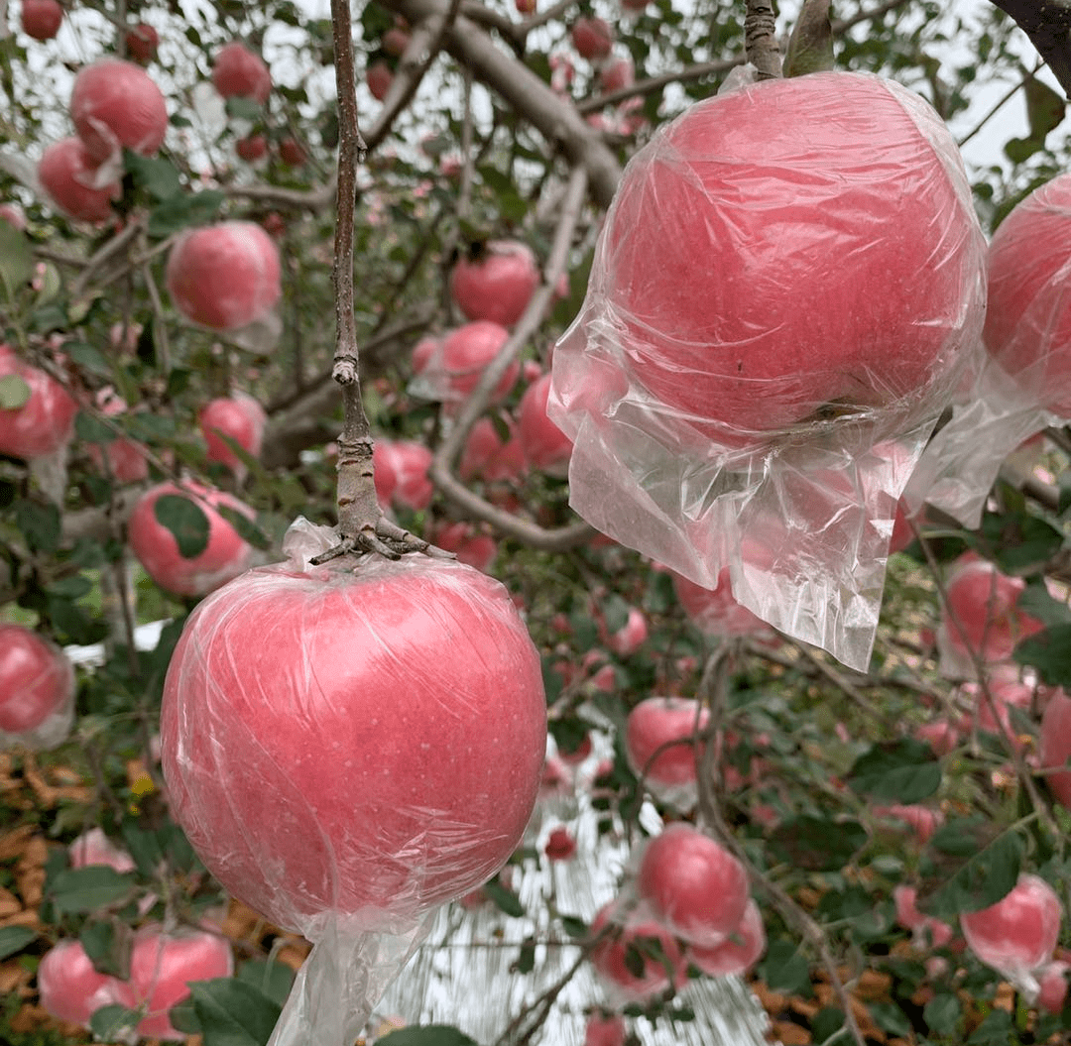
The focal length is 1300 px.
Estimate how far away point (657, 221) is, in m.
0.578
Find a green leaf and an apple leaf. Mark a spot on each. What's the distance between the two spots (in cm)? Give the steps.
Green leaf: pixel (896, 771), depth ≈ 90.2 cm
Apple leaf: pixel (183, 523), depth ≈ 98.0 cm
Gap in the image plane ≈ 54.2 cm
Depth gap = 98.0 - 90.2 = 7.8 cm
Distance = √(gap in the image plane² + depth gap²) = √(54.2² + 7.8²) = 54.8 cm
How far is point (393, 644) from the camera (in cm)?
56.1
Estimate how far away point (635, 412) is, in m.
0.616
